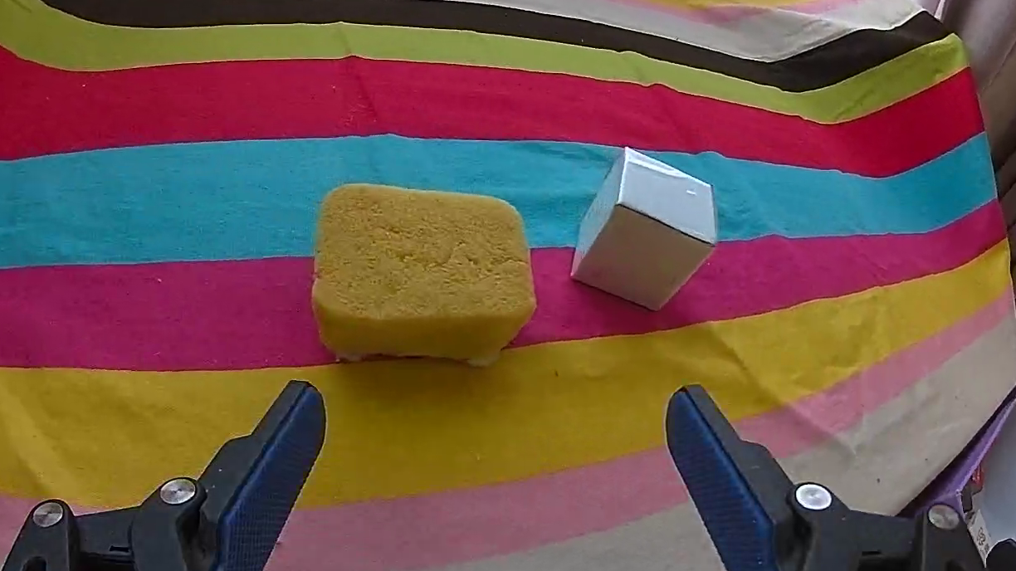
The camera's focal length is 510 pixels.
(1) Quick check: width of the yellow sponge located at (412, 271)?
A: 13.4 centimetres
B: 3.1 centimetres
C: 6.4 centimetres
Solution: C: 6.4 centimetres
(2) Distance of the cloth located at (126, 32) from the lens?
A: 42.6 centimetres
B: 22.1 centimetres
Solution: B: 22.1 centimetres
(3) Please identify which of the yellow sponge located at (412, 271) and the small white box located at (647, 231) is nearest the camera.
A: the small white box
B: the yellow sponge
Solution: B: the yellow sponge
